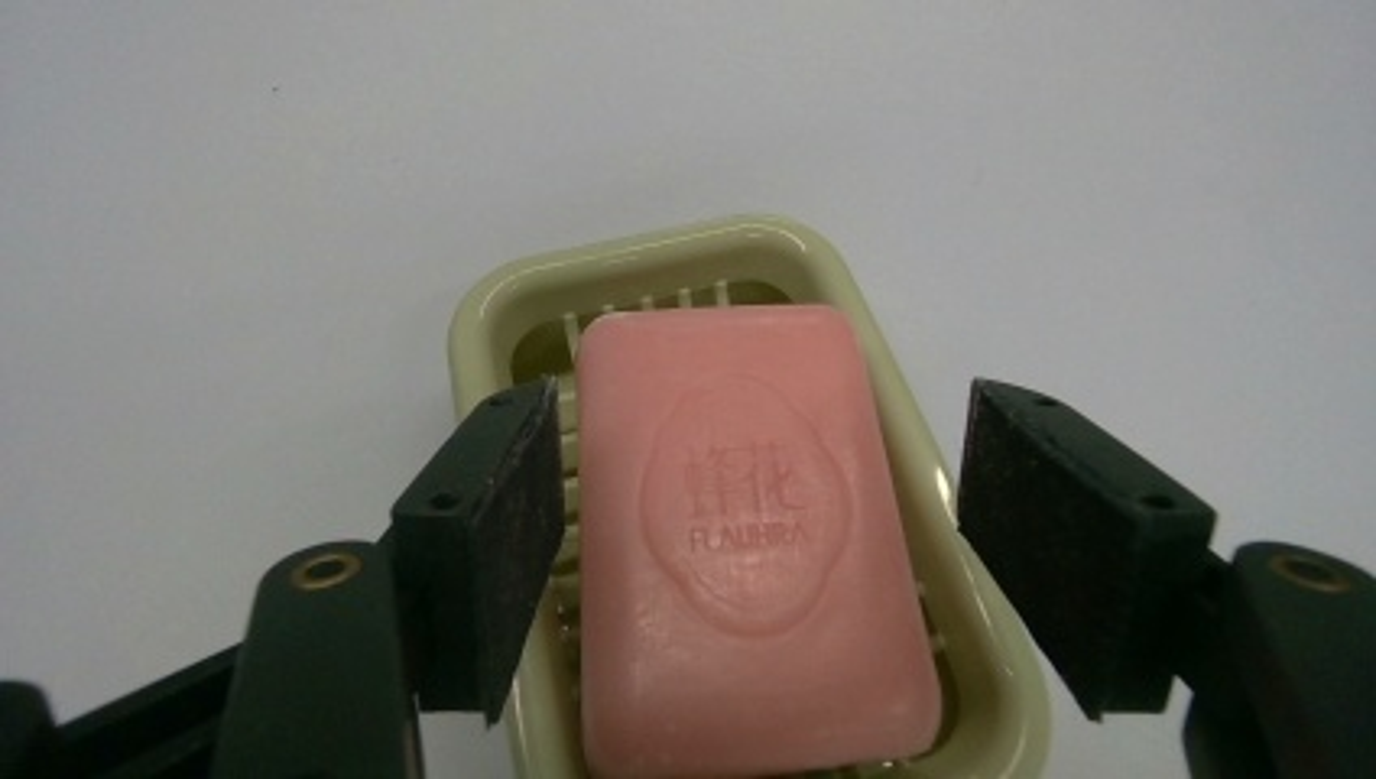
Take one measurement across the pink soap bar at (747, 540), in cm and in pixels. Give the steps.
Real size ≈ 4.0 cm
Endpoints: (583, 545), (901, 536)
Size in the image = sqrt((901 - 583)^2 + (545 - 536)^2) = 318 px
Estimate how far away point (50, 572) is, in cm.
14.4
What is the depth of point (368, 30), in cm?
22.5
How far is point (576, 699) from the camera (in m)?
0.112
